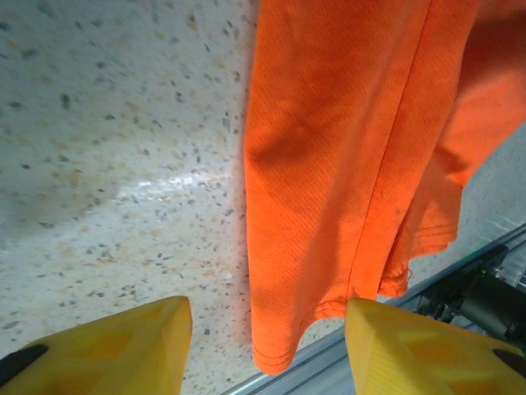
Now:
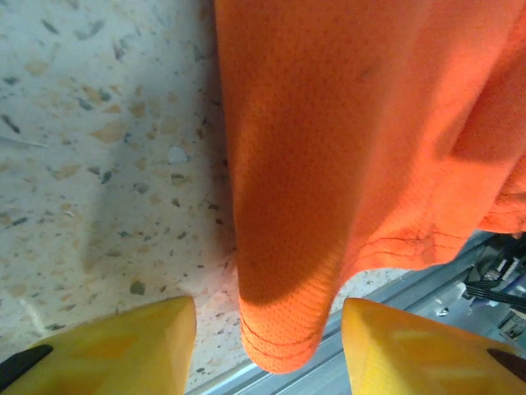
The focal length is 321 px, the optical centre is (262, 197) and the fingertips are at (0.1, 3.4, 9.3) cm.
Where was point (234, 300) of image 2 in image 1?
[248, 337]
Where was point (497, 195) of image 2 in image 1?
[384, 277]
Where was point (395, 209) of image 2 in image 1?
[330, 287]
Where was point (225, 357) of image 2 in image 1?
[243, 372]
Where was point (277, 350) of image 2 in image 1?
[270, 361]
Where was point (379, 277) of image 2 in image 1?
[335, 322]
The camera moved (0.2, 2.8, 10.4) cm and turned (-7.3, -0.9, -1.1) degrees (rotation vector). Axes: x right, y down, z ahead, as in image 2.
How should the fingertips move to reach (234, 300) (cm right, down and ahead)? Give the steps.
Match in image 1: (248, 337)
Lens distortion: small
Corrected for the turn = (248, 337) rotated by (7.3, 0.9, 1.1) degrees = (251, 290)
Shift in x = 251 - 234 = 17 px
Pixels from centre = 251 - 262 = -11 px
Depth = (focal length × move right - pixels from centre × move ahead) / shift = (321 × 0.2 - (-11) × 10.4) / 17 = (64.2 - (-114.4)) / 17 = 178.6 / 17 = 10.5 cm
Right of the camera = (x - centre x) × depth / focal length = (234 - 262) × 10.5 / 321 = -0.9 cm
Down from the camera = (y - centre y) × depth / focal length = (300 - 197) × 10.5 / 321 = 3.4 cm
From the fingertips = (right, down, depth) - fingertips = (-0.9, 3.4, 10.5) - (0.1, 3.4, 9.3) = (-1.0, 0.0, 1.2) cm
Would closing now pinch that exact spot? maybe
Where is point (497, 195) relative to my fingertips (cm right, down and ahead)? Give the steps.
Match in image 1: (384, 277)
Lens distortion: small
Corrected for the turn = (384, 277) rotated by (7.3, 0.9, 1.1) degrees = (386, 237)
Shift in x = 386 - 497 = -111 px
Pixels from centre = 386 - 262 = 124 px
Depth = (focal length × move right - pixels from centre × move ahead) / shift = (321 × 0.2 - 124 × 10.4) / (-111) = (64.2 - 1289.6) / (-111) = -1225.4 / (-111) = 11.0 cm
Right of the camera = (x - centre x) × depth / focal length = (497 - 262) × 11.0 / 321 = 8.1 cm
Down from the camera = (y - centre y) × depth / focal length = (195 - 197) × 11.0 / 321 = -0.1 cm
From the fingertips = (right, down, depth) - fingertips = (8.1, -0.1, 11.0) - (0.1, 3.4, 9.3) = (8.0, -3.5, 1.7) cm
Would closing now pinch that exact spot? no
